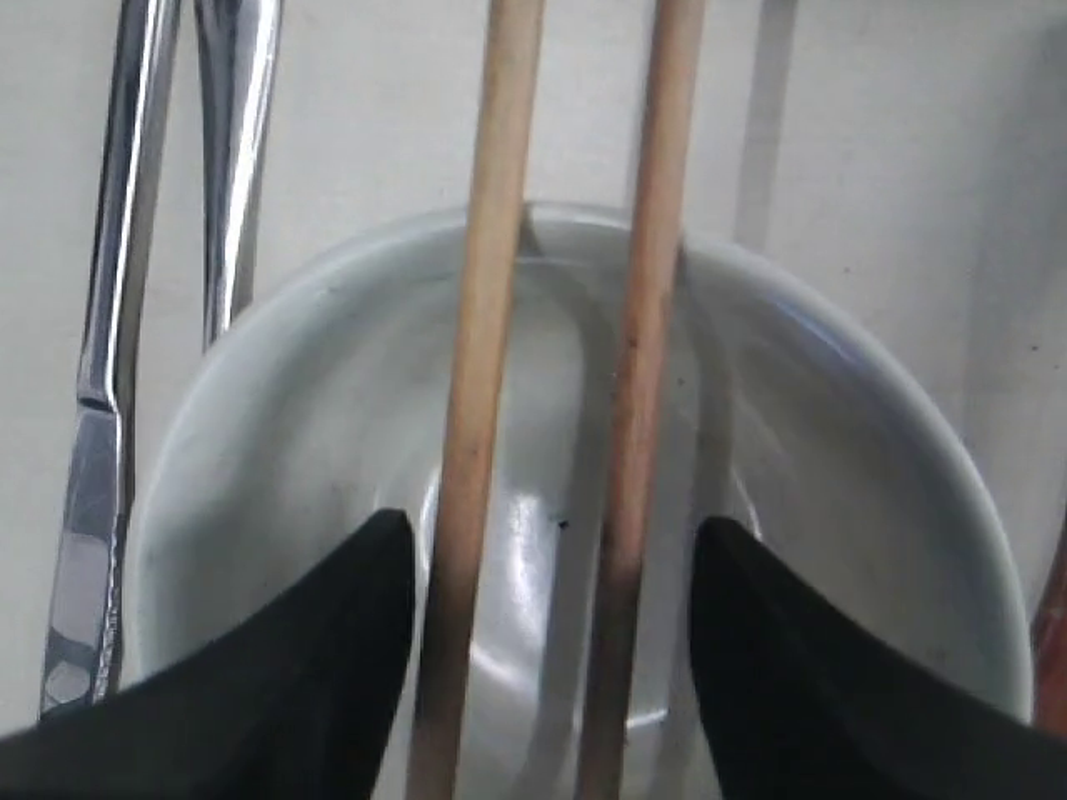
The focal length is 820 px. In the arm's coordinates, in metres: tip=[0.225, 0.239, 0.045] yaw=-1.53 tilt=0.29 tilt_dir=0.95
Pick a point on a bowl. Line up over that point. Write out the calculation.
Bowl: pixel (797, 432)
Spot straight below the gripper: (591, 494)
Error right in the image ≈ 0.037 m
Error up in the image ≈ 0.020 m
Image right, in the arm's axes = (cos(yaw), sin(yaw)) = (cos(-1.53), sin(-1.53)) = (0.041, -0.999)
Image up, in the arm's axes = (-sin(yaw), cos(yaw)) = (0.999, 0.041)
Move = error right × image right + error up × image up = 0.037 × (0.041, -0.999) + 0.020 × (0.999, 0.041) = (0.021, -0.036) m
Goal = tip + move = (0.225, 0.239) + (0.021, -0.036) = (0.246, 0.203) m
Length of the move = √(0.021² + (-0.036)²) = 0.042 m
Lined up before the move (within 0.02 m)? 0.042 ≥ 0.02, so no
